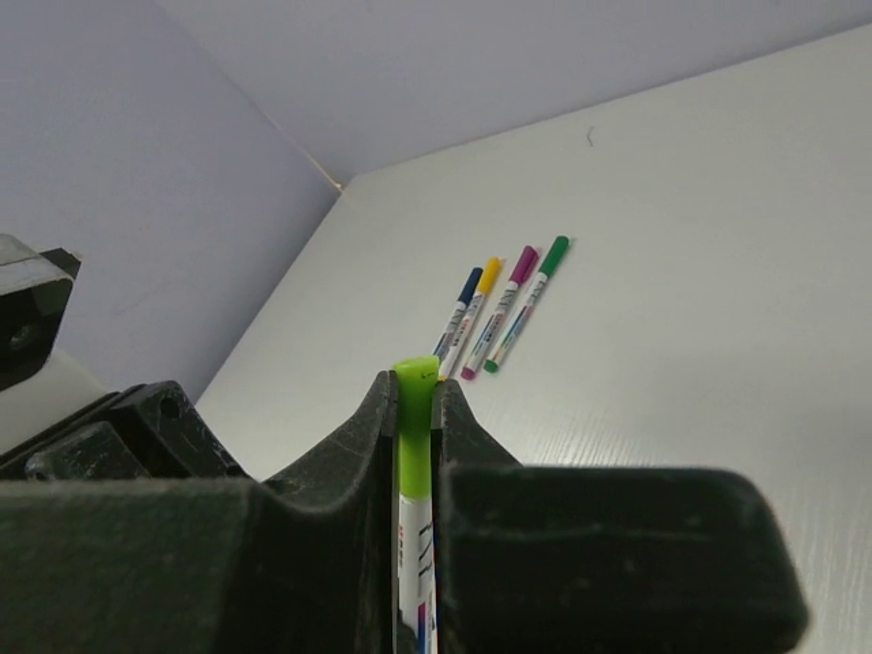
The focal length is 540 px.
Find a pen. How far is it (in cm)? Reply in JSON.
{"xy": [562, 241], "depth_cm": 47.6}
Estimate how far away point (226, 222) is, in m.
0.837
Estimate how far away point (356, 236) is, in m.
0.764
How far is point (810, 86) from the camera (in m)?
0.420
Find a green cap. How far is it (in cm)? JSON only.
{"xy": [416, 374], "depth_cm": 14.2}
